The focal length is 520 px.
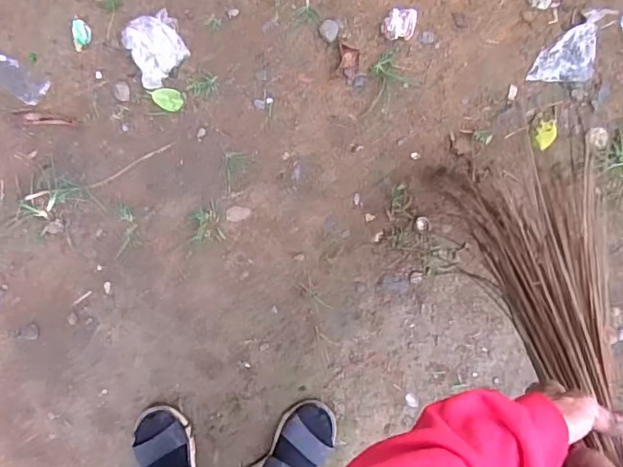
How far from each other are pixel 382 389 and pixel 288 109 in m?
0.526

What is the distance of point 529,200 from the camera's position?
0.935 m

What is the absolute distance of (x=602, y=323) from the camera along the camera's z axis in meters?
0.943

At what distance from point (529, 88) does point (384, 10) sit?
0.949 feet

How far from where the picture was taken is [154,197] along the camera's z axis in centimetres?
92.3

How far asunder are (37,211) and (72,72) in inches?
9.97

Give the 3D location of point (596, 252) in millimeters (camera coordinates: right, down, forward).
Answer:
(506, 34, 940)

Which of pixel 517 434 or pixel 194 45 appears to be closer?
pixel 517 434

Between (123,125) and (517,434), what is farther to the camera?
(123,125)

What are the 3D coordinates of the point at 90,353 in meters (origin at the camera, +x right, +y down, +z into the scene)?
(-0.395, 0.214, 0.921)

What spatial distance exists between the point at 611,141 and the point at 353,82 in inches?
18.05

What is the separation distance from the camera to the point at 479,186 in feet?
3.070

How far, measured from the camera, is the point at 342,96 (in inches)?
36.44

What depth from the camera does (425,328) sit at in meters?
0.939

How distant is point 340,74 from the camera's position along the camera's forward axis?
92.4 cm

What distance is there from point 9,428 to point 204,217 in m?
0.512

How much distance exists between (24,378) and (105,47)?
605 mm

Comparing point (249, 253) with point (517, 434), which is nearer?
point (517, 434)

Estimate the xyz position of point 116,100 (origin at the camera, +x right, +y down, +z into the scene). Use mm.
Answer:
(-347, -237, 928)

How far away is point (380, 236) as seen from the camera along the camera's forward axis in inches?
36.42

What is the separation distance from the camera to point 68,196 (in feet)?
3.020
